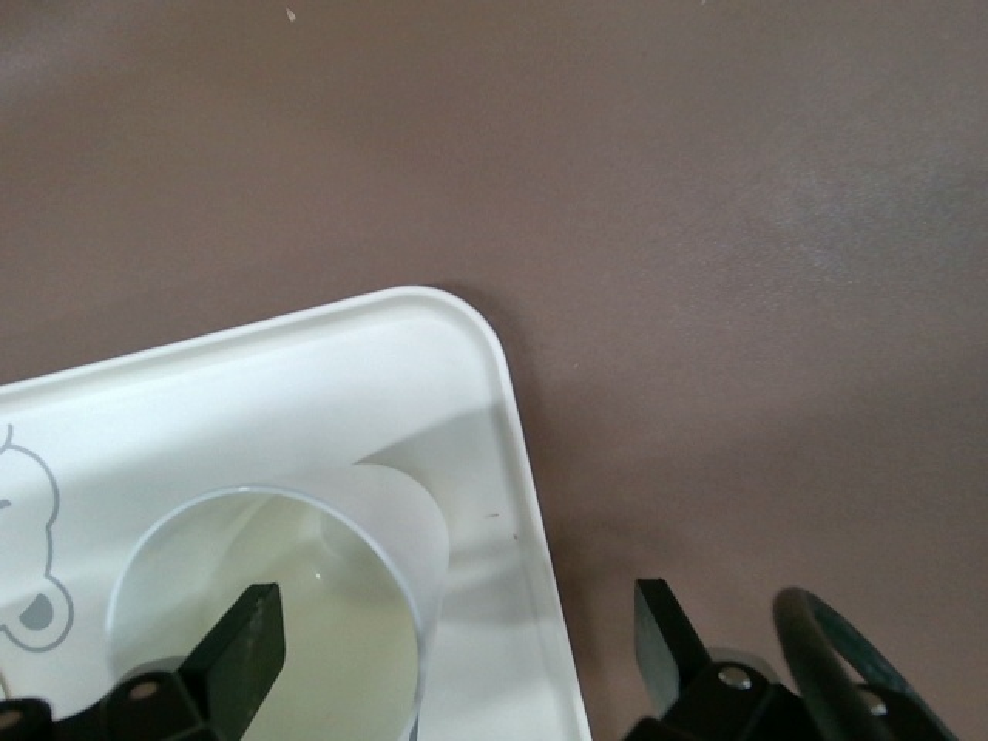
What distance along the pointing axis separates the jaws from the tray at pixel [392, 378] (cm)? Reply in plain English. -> It's 5.7 centimetres.
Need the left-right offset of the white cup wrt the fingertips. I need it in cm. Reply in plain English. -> 3.4 centimetres to the left to line up with the white cup.
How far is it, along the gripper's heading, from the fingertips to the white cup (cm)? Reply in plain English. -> About 3.6 centimetres along the axis.
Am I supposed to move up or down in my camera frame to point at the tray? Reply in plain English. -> Head up to aim at the tray.
